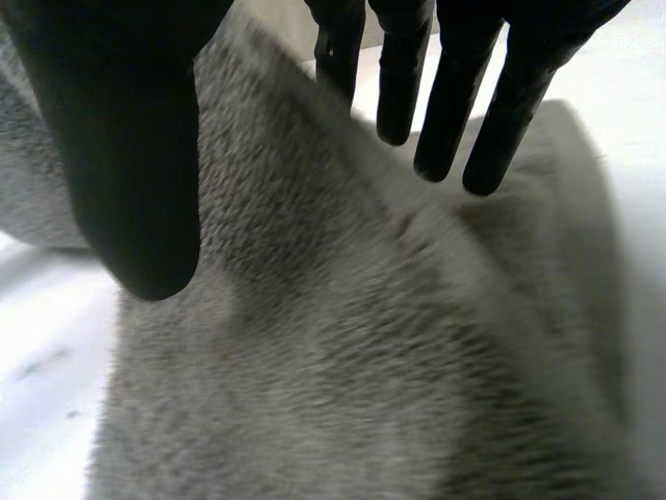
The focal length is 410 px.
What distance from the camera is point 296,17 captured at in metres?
0.796
